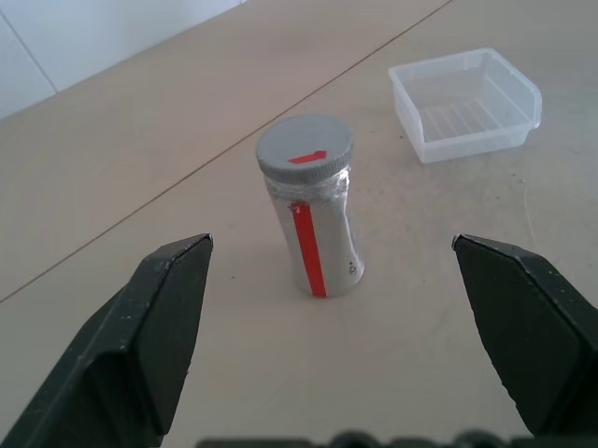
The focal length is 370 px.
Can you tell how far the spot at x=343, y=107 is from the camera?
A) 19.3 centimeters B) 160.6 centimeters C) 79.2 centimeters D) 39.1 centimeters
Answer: D
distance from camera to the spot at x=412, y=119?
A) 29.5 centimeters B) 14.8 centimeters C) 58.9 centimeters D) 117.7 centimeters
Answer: A
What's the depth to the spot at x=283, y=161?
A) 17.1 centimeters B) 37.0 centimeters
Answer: A
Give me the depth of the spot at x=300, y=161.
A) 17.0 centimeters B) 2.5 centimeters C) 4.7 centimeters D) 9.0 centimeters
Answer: A
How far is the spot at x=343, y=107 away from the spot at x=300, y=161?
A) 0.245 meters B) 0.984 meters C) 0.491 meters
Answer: A
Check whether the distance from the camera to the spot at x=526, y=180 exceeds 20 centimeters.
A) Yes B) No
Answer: A
